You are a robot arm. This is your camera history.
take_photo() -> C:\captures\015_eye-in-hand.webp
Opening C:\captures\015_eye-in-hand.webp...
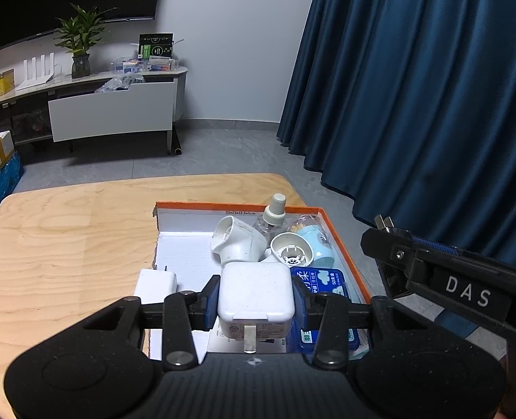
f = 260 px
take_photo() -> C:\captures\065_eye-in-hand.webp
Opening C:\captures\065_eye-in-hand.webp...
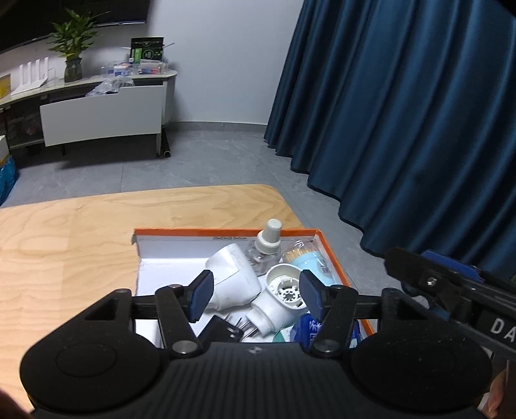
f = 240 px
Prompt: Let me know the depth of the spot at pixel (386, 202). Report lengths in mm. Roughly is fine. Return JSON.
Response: {"result_mm": 870}

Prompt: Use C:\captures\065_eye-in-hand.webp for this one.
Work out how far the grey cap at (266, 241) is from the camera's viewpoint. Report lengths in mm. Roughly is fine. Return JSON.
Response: {"result_mm": 255}

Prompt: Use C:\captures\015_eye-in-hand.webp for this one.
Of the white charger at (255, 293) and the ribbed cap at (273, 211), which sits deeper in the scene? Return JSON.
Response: {"result": "ribbed cap"}

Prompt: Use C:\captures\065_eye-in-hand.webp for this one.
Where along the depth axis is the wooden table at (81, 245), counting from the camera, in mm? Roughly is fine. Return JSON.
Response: {"result_mm": 255}

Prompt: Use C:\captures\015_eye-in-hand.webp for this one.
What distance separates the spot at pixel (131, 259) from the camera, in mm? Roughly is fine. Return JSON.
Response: {"result_mm": 284}

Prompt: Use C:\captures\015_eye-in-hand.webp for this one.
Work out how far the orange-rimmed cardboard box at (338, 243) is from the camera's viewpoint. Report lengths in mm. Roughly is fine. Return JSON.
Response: {"result_mm": 312}

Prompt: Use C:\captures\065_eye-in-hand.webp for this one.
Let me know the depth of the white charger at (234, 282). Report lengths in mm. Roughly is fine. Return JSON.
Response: {"result_mm": 218}

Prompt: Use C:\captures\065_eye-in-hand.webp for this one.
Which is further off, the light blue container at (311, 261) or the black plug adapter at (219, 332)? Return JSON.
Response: {"result": "light blue container"}

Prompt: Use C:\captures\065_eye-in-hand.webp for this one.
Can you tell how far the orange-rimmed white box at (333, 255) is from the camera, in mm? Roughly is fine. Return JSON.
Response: {"result_mm": 276}

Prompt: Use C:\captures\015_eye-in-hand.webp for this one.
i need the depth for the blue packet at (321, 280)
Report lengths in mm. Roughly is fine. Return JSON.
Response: {"result_mm": 229}

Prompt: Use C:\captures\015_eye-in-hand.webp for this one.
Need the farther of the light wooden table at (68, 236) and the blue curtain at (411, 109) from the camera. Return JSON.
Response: {"result": "blue curtain"}

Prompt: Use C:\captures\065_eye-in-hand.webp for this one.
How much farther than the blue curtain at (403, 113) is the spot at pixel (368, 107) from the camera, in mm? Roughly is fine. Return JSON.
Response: {"result_mm": 169}

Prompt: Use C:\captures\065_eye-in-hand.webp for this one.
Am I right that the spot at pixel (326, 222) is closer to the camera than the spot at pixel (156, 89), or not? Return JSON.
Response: {"result": false}

